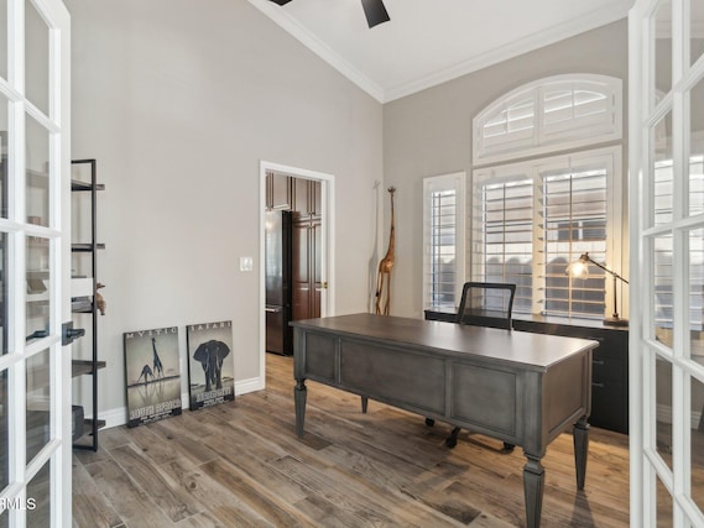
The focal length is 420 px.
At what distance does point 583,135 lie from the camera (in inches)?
143

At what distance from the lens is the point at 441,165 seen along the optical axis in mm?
4653

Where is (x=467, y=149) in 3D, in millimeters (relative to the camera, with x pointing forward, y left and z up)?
(4415, -1212, 1215)

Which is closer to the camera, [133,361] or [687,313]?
[687,313]

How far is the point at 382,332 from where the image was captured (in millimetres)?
2530

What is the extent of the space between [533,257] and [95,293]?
3584 millimetres

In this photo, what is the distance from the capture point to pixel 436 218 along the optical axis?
185 inches

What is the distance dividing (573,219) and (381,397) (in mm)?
2468

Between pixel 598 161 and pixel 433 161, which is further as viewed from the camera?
pixel 433 161

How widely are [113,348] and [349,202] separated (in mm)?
2861

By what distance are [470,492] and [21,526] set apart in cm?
195

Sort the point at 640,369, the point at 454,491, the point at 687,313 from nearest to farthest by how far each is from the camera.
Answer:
the point at 687,313, the point at 640,369, the point at 454,491

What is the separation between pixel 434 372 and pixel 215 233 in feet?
7.84

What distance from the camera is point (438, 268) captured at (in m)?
4.68

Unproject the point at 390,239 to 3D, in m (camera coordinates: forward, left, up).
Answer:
(4.98, -0.46, 0.30)

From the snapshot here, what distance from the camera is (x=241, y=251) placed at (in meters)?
3.86

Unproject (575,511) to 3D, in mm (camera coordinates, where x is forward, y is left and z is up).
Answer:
(2055, -1092, -1208)

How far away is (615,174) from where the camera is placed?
3.45m

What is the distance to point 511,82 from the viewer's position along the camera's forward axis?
4.08 m

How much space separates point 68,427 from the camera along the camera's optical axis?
135 centimetres

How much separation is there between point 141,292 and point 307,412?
1.63m

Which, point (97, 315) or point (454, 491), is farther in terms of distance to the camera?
point (97, 315)

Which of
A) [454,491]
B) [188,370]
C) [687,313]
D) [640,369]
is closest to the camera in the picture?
[687,313]
